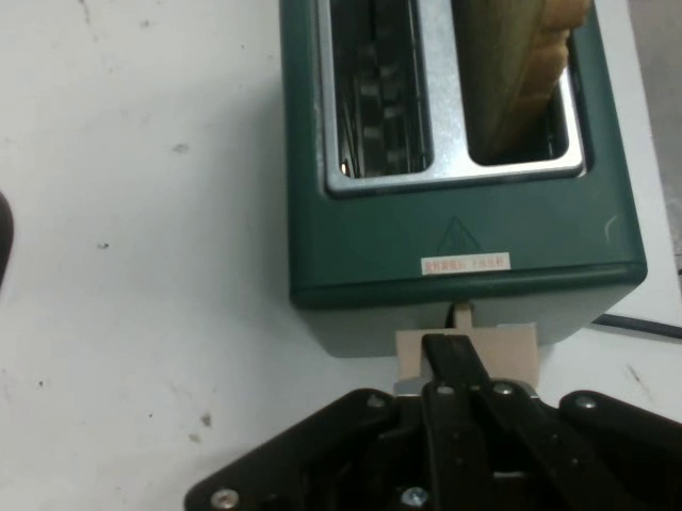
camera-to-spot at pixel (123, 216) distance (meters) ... 0.430
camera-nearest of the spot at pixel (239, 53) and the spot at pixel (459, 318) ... spot at pixel (459, 318)
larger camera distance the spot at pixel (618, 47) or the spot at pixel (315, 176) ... spot at pixel (618, 47)
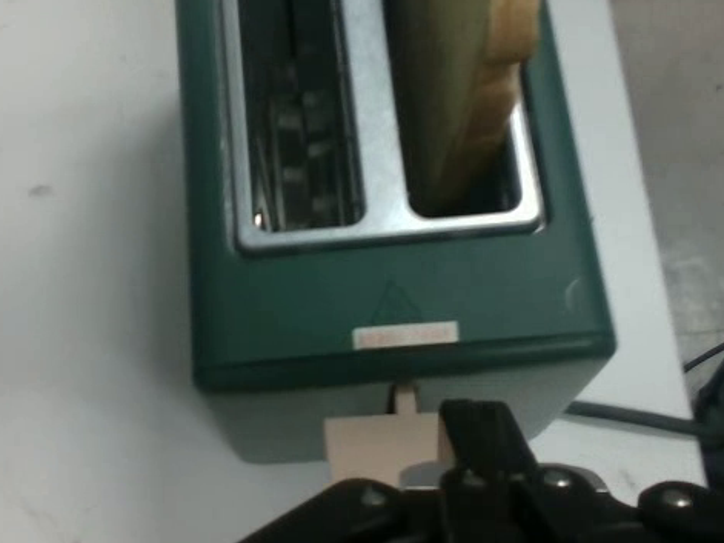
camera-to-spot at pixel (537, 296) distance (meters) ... 0.279
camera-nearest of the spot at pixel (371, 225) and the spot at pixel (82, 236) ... spot at pixel (371, 225)
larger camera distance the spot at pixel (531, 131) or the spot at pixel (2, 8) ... spot at pixel (2, 8)
